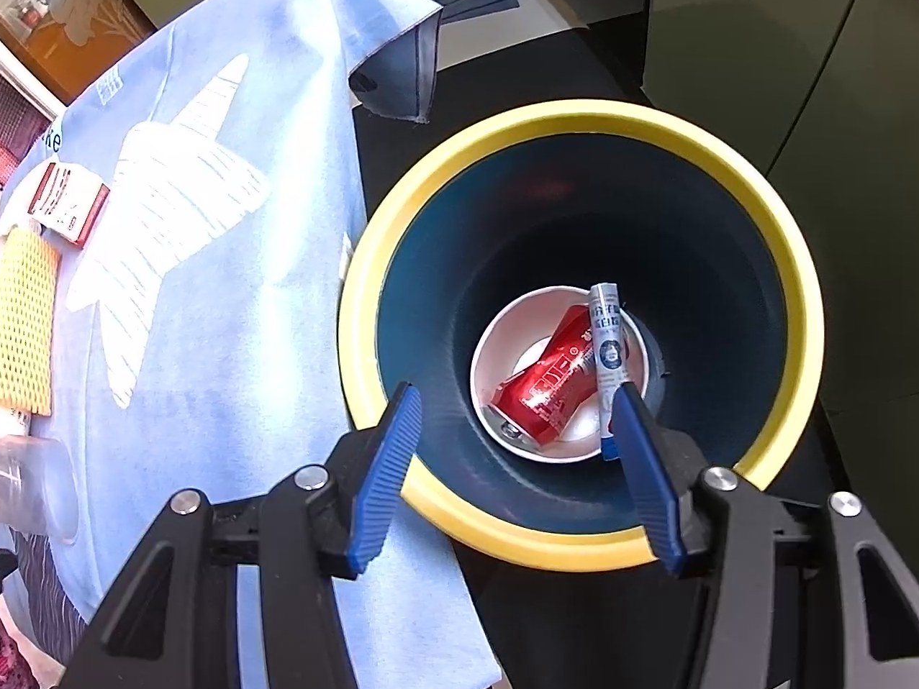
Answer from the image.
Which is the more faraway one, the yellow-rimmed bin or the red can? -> The red can is the more distant one.
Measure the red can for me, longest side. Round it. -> I'd put the red can at 3 inches.
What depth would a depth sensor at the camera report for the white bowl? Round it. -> 13 inches, roughly.
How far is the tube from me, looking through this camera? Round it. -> I'd estimate 12 inches.
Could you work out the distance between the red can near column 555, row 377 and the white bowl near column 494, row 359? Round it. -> ~2 inches
